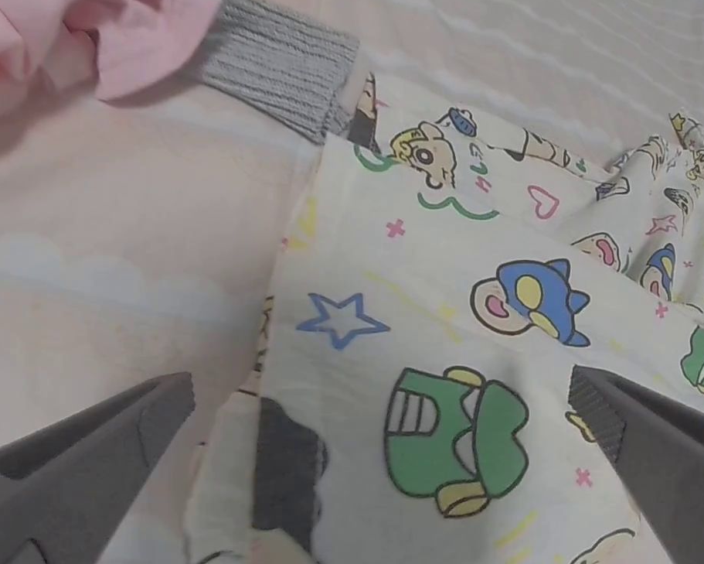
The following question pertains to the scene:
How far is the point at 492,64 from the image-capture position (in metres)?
0.245

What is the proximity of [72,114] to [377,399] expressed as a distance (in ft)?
0.518

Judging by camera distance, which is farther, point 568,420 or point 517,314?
point 517,314

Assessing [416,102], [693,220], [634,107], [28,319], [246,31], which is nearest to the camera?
[28,319]

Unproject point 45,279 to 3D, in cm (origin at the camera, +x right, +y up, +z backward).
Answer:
(-10.3, -0.4, -11.9)

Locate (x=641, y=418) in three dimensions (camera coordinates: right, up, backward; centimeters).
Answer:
(5.4, -2.9, -6.6)

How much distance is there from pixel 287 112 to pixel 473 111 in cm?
10.4

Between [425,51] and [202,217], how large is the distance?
0.580 feet

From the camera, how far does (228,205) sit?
151 millimetres

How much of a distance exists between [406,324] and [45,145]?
15.2 cm

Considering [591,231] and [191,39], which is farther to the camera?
[591,231]

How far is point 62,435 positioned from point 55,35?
4.86 inches

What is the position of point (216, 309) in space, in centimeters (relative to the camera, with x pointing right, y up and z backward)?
(-4.7, -1.1, -13.8)

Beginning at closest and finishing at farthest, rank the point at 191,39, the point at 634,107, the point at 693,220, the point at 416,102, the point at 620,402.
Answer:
the point at 620,402
the point at 191,39
the point at 416,102
the point at 693,220
the point at 634,107

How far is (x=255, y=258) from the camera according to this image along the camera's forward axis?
5.85 inches

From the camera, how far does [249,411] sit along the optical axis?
0.108 metres

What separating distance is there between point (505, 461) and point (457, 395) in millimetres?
25

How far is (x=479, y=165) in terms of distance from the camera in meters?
0.194

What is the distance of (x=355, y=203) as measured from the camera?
0.498 feet

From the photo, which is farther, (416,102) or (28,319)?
(416,102)

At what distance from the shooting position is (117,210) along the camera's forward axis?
5.30 inches

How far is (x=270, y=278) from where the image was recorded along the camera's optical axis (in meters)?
0.146

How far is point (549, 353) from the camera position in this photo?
13.8 cm
